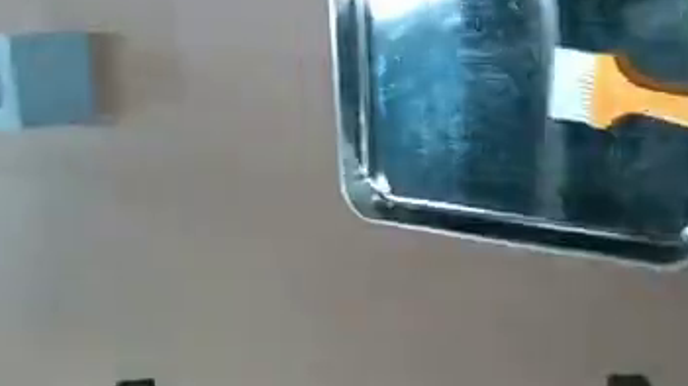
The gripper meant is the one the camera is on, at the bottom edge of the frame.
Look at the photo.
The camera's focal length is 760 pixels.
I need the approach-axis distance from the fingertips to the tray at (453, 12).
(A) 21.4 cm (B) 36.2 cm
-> (B)
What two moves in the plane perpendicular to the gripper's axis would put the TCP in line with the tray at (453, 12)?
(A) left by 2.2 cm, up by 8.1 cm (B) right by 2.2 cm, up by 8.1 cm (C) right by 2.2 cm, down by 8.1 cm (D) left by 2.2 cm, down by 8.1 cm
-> (B)
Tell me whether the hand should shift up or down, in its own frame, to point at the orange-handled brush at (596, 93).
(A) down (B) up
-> (B)
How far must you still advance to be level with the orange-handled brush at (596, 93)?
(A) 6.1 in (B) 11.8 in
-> (B)
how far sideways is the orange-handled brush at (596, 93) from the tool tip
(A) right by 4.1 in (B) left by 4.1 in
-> (A)
